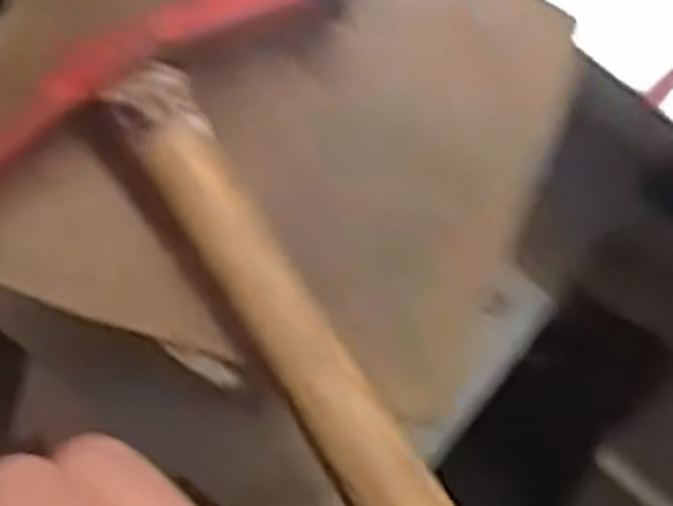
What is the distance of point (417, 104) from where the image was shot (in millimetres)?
406

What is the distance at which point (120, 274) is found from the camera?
1.288 feet

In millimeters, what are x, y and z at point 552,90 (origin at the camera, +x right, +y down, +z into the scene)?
(70, -53, 402)

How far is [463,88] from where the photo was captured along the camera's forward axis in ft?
1.328

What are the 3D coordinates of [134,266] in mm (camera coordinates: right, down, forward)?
(-66, 4, 392)

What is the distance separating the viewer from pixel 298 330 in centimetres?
38.0

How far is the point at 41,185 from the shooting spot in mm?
394

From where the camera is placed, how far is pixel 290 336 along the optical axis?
0.380 meters

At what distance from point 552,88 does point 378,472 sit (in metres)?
0.137

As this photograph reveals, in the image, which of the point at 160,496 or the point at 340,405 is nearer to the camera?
the point at 160,496

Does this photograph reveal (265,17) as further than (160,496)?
Yes

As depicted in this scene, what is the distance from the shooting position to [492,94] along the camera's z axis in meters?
0.404

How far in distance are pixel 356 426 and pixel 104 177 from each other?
0.113 metres

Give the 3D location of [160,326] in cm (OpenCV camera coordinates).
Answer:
(-5.7, 2.4, 39.1)

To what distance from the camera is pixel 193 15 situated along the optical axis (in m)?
0.378

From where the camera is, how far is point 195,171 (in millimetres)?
380

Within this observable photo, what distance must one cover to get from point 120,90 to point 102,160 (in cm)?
2.5

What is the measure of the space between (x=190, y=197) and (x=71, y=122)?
0.047 metres

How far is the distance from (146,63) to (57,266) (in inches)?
2.90

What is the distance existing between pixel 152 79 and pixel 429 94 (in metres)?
0.093
